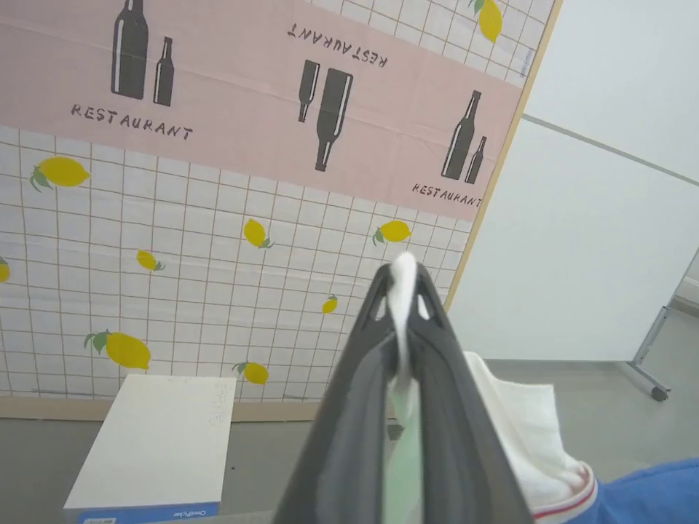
Between the surface at (155, 207) and the surface at (111, 24), which is further from where the shot was taken?
surface at (155, 207)
distance from camera to the surface at (324, 33), in m?
0.577
Is the surface at (636, 286) in front of the surface at (306, 147), as seen from the camera? Answer yes or no.
No.
How much greater is the camera distance to the surface at (606, 268) than to the surface at (176, 67), in m?
0.619
need distance the surface at (176, 67) to the surface at (606, 268)
(Unit: m)
1.387
